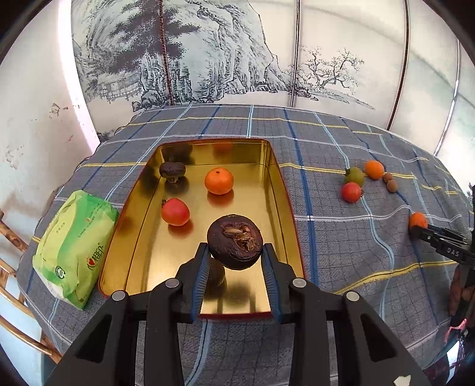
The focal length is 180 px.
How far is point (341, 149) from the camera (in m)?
0.352
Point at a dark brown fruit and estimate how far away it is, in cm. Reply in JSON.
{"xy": [391, 185], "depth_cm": 25.2}
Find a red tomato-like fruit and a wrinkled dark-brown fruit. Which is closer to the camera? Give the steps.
Red tomato-like fruit: pixel (175, 212), depth ≈ 20.0 cm
Wrinkled dark-brown fruit: pixel (234, 239), depth ≈ 10.9 cm
Depths: 10.9 < 20.0
Closer to the camera: wrinkled dark-brown fruit
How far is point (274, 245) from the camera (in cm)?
20.1
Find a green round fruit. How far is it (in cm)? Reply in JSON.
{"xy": [353, 175], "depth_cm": 24.6}
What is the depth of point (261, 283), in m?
0.171
